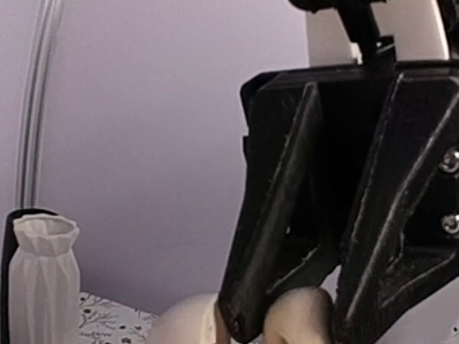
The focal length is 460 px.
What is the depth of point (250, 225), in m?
0.112
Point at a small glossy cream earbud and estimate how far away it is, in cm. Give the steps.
Pixel: (300, 327)
Edge pixels: (263, 330), (330, 330)
Apparent size = 330 - 263 = 67 px
Real size ~ 1.4 cm
Depth = focal length * real size / apparent size = 460 * 1.4 / 67 = 9.6 cm
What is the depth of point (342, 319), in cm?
8.9
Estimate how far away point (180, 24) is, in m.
0.709
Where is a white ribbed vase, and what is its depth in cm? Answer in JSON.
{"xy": [42, 293], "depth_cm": 40.9}
